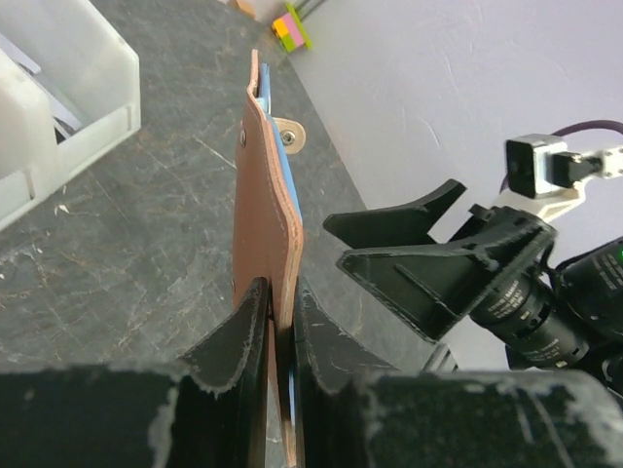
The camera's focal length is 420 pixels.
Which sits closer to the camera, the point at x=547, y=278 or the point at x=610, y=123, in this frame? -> The point at x=547, y=278 is nearer the lens.
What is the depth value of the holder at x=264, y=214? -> Close to 120 mm.
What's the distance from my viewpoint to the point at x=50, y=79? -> Roughly 337 mm from the viewpoint.
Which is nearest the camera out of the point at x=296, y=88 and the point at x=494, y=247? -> The point at x=494, y=247 is closest.
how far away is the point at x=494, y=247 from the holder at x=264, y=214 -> 186 mm
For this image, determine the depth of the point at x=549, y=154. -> It's 295 mm away.
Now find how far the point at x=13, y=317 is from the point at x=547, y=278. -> Roughly 371 mm.
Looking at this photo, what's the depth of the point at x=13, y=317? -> 248 mm or so.
